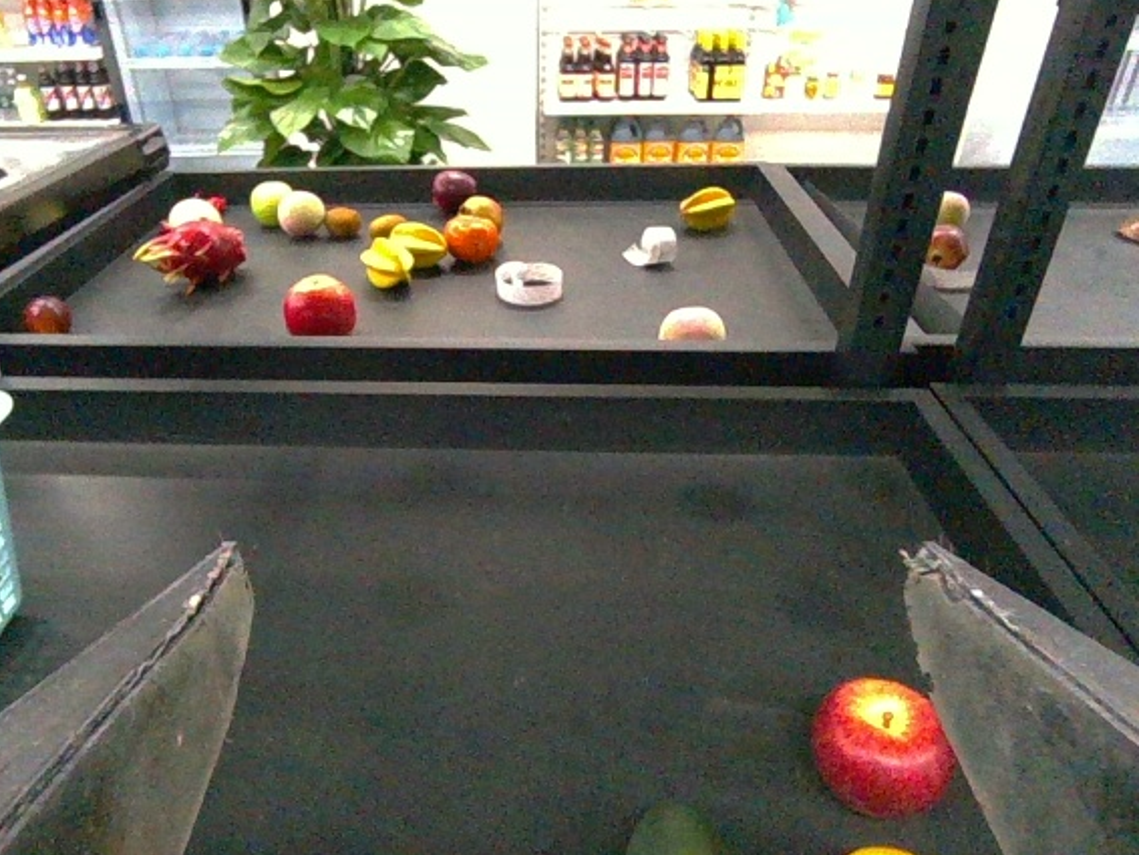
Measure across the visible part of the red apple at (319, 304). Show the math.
True size ≈ 9.2 cm
Opposite edges: (284, 304), (355, 304)
Apparent size = 355 − 284 = 71 px
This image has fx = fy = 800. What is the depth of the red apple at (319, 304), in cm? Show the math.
Distance = focal length × true size ÷ apparent size = 800 × 9.2 ÷ 71 = 103.7 cm
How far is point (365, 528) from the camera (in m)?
0.757
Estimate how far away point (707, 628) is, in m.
0.642
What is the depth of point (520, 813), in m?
0.517
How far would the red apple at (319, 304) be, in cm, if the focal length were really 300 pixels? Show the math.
Distance = focal length × true size ÷ apparent size = 300 × 9.2 ÷ 71 = 38.9 cm
